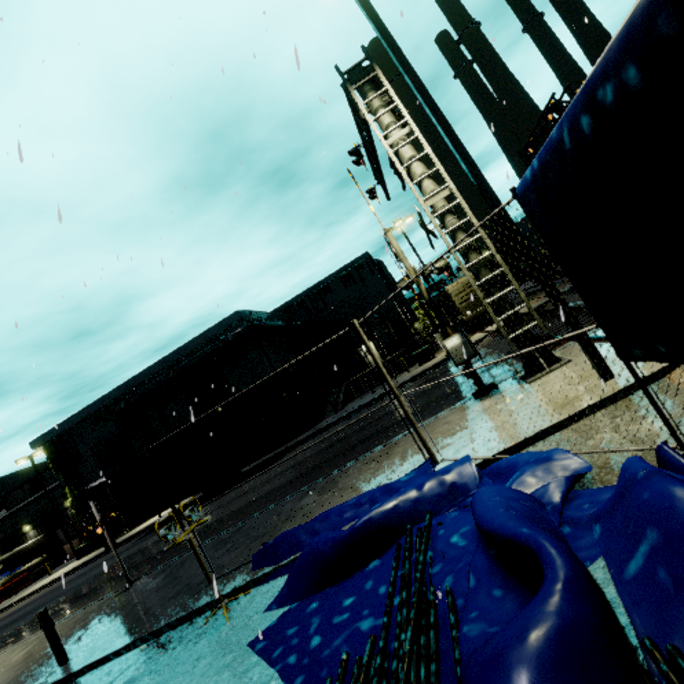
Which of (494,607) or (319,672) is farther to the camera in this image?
(319,672)

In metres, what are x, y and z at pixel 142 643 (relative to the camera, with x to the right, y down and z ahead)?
(-3.70, 5.53, 8.47)

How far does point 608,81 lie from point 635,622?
336cm

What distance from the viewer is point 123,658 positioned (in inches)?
330

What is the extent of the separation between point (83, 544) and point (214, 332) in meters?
21.7

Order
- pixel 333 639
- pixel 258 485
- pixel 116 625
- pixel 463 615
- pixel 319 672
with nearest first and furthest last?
pixel 463 615
pixel 319 672
pixel 333 639
pixel 116 625
pixel 258 485

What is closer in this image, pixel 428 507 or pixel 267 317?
pixel 428 507

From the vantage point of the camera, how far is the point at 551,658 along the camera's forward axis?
2538 mm

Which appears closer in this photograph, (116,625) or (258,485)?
(116,625)

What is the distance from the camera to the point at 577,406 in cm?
710

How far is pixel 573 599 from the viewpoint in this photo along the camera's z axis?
2.82 m

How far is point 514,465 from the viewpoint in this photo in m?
6.15

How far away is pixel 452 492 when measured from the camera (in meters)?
6.35

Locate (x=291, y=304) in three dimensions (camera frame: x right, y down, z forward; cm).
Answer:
(-752, -566, 6436)

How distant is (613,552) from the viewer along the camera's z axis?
3.70m

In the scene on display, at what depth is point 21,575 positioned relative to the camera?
4459 centimetres

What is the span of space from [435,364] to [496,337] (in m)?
4.71

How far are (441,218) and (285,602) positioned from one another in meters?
8.52

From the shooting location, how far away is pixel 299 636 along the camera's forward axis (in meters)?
5.37

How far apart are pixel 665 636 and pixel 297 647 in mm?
3746

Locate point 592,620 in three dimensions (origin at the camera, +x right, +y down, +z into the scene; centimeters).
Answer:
(148, 164, 272)

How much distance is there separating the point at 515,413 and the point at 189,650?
6.77 metres

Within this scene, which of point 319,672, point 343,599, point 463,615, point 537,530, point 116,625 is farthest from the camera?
point 116,625
